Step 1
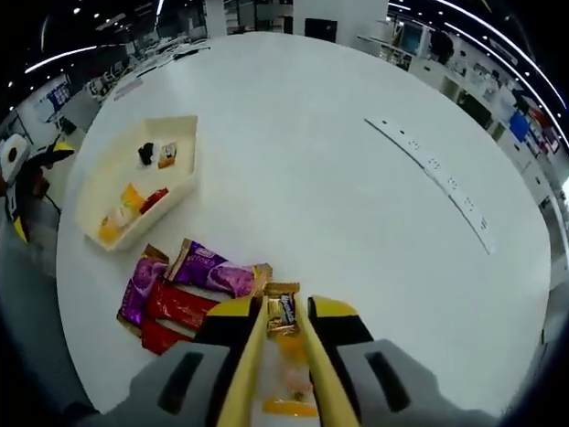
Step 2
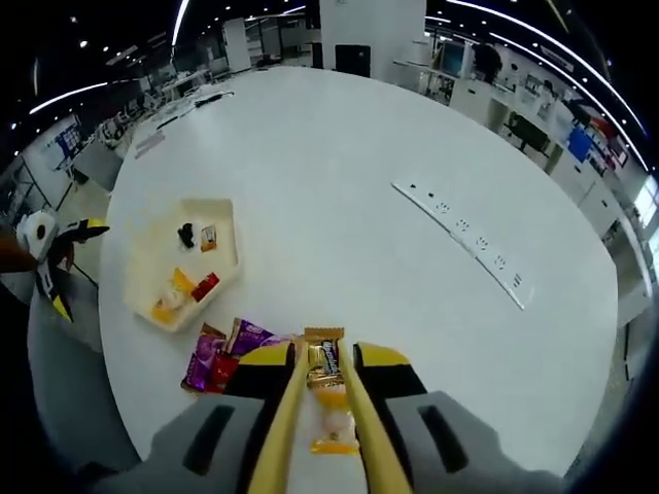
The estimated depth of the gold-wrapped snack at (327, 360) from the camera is 110 mm.
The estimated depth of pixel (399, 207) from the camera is 312 mm.
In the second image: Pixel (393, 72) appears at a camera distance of 1916 mm.
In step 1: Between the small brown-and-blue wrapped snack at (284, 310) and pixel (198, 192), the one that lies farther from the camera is pixel (198, 192).
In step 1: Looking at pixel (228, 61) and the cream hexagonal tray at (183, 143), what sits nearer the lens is the cream hexagonal tray at (183, 143).
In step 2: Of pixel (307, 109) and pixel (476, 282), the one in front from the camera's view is pixel (476, 282).
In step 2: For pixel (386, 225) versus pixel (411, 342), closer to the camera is pixel (411, 342).
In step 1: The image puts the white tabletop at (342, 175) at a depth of 205 mm.
